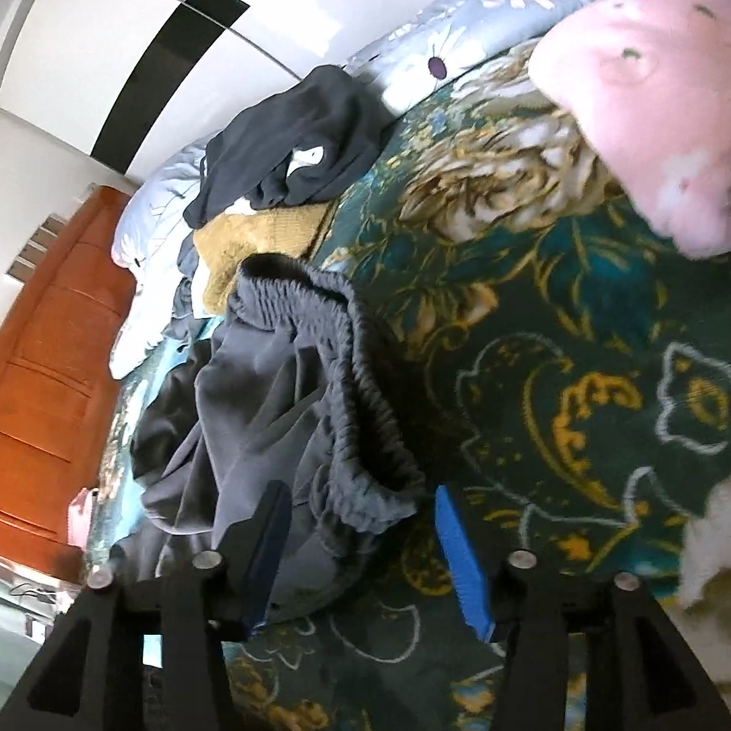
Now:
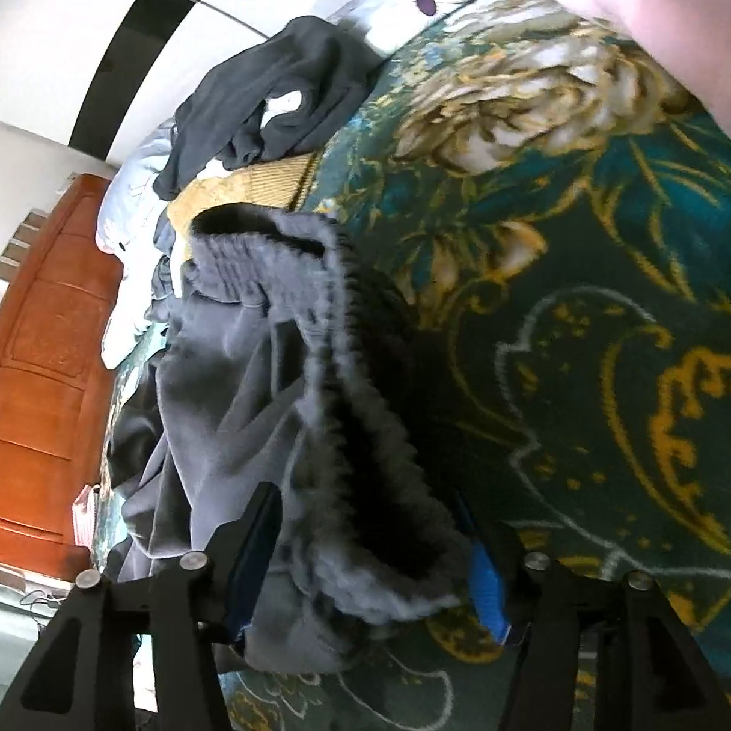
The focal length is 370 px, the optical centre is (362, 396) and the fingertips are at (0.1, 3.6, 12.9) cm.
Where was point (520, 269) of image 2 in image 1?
[478, 319]
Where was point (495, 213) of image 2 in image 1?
[466, 277]
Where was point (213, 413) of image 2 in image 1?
[245, 412]
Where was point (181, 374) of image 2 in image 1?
[217, 382]
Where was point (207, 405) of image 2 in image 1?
[240, 406]
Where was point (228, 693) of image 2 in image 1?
[228, 661]
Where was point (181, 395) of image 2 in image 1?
[217, 398]
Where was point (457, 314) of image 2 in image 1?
[433, 349]
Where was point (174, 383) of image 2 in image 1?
[211, 388]
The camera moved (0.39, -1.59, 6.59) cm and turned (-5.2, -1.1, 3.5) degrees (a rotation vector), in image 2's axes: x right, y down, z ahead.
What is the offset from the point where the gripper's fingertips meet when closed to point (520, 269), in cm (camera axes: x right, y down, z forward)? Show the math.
Same point in image 1: (478, 319)
Lens distortion: too large to triangulate
Depth ≈ 13.6 cm
Right of the camera ≈ 6.5 cm
Down from the camera ≈ -5.2 cm
From the fingertips = (right, down, depth) − fingertips = (6.5, -5.2, 13.6) − (0.1, 3.6, 12.9) = (6.4, -8.8, 0.7) cm
Would closing now pinch that exact spot? no
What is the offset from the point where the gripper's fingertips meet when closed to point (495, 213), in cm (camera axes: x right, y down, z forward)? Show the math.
Same point in image 1: (466, 277)
Lens distortion: too large to triangulate
Depth ≈ 15.3 cm
Right of the camera ≈ 6.4 cm
Down from the camera ≈ -8.7 cm
From the fingertips = (right, down, depth) − fingertips = (6.4, -8.7, 15.3) − (0.1, 3.6, 12.9) = (6.3, -12.3, 2.4) cm
Would closing now pinch that exact spot? no
